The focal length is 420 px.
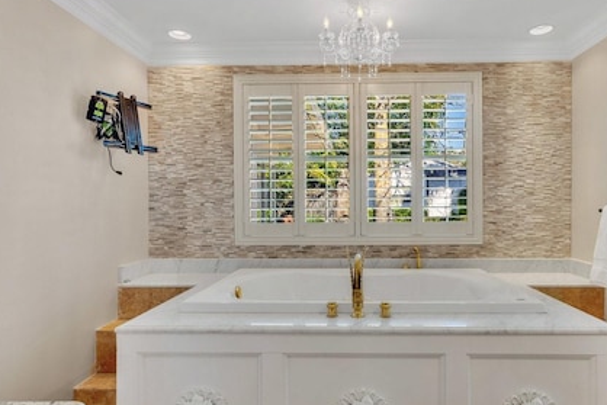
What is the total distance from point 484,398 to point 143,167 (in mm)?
2742

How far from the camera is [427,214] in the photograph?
3131 mm

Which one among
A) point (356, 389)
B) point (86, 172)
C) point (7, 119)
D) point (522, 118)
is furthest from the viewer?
point (522, 118)

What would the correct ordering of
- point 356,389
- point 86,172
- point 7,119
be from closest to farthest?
1. point 356,389
2. point 7,119
3. point 86,172

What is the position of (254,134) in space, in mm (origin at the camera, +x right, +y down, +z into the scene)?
(-356, -513, 3295)

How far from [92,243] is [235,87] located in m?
1.50

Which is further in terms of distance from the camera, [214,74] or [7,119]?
[214,74]

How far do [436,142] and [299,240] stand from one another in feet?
4.14

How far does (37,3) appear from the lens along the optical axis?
7.44ft

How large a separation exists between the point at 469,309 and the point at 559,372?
43 centimetres

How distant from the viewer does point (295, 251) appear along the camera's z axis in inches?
129

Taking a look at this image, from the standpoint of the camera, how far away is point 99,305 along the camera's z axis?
2.72 metres

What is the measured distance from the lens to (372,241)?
3176 mm

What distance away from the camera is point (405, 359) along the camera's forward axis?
173 cm

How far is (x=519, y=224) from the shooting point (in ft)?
10.1

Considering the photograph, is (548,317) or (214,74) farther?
(214,74)

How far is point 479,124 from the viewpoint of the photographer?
3101mm

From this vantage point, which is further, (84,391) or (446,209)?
(446,209)

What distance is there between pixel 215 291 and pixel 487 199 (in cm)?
206

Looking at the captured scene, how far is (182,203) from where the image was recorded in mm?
3364

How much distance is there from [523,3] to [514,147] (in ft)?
3.35

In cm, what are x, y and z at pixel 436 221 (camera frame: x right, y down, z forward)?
(101, 15, 312)

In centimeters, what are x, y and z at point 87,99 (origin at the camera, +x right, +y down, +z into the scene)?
(-125, -60, 264)
